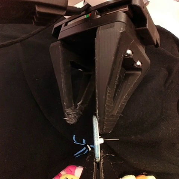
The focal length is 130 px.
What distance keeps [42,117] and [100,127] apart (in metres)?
0.151

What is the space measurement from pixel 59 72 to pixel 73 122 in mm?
46

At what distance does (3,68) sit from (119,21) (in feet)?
1.008

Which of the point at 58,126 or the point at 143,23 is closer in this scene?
the point at 143,23

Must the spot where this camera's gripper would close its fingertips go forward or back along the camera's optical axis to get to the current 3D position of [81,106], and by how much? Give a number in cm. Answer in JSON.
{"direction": "forward", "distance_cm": 2.7}

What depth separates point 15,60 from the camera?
284 millimetres

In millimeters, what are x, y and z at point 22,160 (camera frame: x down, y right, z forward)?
(121, -116, 182)

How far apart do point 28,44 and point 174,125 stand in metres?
0.363

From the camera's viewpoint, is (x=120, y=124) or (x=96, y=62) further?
(x=120, y=124)

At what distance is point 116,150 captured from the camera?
0.558 feet

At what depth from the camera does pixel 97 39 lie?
8.8cm

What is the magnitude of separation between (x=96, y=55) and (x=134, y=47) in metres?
0.029

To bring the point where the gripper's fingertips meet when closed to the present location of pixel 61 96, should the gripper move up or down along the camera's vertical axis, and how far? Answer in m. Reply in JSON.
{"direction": "up", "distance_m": 0.045}

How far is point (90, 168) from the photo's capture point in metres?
0.068

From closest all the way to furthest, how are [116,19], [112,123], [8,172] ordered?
[116,19] → [112,123] → [8,172]

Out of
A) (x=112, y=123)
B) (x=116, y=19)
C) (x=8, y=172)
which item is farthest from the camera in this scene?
(x=8, y=172)

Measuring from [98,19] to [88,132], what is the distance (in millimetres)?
156

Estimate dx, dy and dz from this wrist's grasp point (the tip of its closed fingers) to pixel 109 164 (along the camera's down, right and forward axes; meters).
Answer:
(-0.005, 0.006, -0.023)

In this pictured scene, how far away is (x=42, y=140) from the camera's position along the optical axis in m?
0.196

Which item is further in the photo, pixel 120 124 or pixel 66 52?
pixel 120 124

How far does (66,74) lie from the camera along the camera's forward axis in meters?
0.113

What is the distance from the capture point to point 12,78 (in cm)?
26.0

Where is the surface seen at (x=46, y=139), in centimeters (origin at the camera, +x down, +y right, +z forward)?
(8.0, -7.0, 19.6)

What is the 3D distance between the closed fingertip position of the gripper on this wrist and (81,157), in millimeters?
95

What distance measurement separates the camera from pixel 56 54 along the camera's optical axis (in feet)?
0.379

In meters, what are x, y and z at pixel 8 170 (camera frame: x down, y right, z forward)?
(0.144, -0.149, 0.175)

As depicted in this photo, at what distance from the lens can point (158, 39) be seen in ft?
0.361
